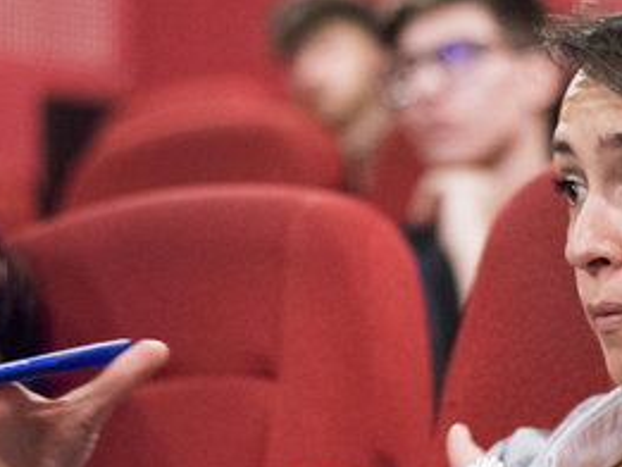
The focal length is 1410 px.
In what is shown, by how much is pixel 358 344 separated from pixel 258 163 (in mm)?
985

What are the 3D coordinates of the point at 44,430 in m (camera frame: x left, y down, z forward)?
(0.19, 0.14, 1.02)

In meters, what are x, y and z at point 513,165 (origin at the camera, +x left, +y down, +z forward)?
(-0.32, -0.11, 2.23)

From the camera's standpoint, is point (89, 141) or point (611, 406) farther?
point (89, 141)

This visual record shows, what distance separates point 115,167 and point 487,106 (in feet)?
2.10

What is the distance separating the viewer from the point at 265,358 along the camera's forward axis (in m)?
1.36

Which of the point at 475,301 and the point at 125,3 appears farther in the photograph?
the point at 125,3

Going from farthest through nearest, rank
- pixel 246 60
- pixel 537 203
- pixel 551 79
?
pixel 246 60
pixel 551 79
pixel 537 203

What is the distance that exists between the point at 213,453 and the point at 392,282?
0.24 meters

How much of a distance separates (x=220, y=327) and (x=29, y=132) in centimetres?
307

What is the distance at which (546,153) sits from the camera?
2.22 m

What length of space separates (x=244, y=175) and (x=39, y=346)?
0.83 m

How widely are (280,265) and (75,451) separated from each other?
0.39 meters

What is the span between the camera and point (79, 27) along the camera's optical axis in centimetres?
453

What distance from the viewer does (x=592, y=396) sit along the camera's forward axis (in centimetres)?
114

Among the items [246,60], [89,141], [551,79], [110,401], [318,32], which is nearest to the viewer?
[110,401]

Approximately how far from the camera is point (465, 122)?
7.24 feet

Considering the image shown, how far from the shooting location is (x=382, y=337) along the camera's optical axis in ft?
4.26

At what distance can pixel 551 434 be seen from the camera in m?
1.13

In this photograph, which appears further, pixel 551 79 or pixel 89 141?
pixel 89 141

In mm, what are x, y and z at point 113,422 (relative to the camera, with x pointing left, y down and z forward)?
(195, 188, 1413)

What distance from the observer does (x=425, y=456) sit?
50.2 inches

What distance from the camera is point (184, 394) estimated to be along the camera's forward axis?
1.38 meters
